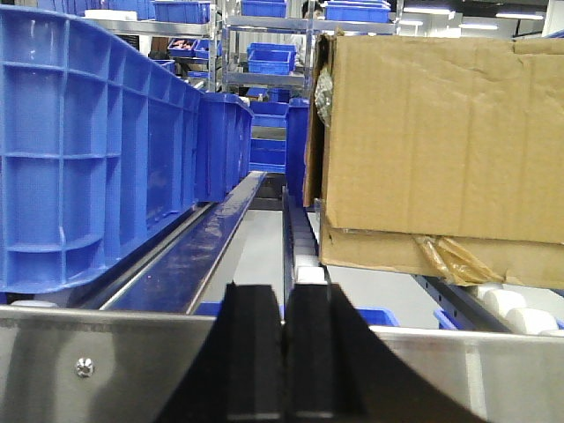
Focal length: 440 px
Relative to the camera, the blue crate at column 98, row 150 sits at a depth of 29.0 centimeters.
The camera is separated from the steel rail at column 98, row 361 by 21.2 centimeters.
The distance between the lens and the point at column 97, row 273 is 28.5 centimeters.
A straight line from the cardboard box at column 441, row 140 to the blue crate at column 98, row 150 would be 25.7 centimeters long.
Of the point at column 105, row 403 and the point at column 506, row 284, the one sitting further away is the point at column 506, row 284.
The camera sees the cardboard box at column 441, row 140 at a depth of 35.0 centimeters.
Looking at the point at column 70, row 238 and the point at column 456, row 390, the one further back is the point at column 70, row 238.
